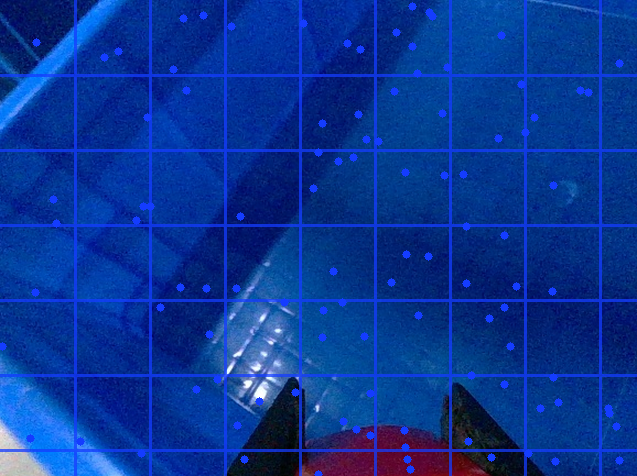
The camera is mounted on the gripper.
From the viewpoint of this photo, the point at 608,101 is 327 millimeters away.
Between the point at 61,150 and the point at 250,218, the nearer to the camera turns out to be the point at 61,150.
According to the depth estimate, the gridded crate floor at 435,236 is 312 millimeters from the camera.
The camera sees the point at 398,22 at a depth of 401 millimeters.
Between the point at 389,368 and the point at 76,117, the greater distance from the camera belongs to the point at 389,368.
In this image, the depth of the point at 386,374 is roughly 275 millimeters.
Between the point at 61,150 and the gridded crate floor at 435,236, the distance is 233 millimeters.
